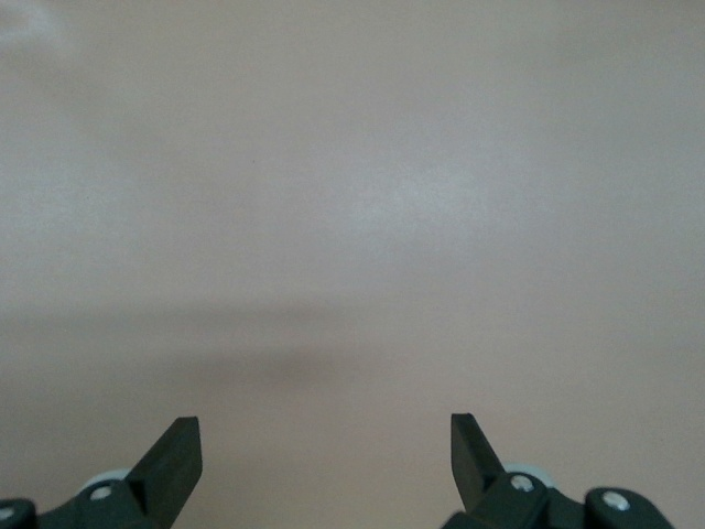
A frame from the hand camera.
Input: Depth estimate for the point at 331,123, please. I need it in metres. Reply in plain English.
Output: The point at 331,123 is at a depth of 0.611 metres.
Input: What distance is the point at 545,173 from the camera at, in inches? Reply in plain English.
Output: The range from the camera to the point at 545,173 is 24.3 inches.
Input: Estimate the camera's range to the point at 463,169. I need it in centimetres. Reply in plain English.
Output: The distance from the camera to the point at 463,169 is 61.7 centimetres.
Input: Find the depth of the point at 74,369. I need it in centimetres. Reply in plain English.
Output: The distance between the lens and the point at 74,369 is 62.7 centimetres.
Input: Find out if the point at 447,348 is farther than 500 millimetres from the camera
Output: yes
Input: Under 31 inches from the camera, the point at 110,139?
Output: yes
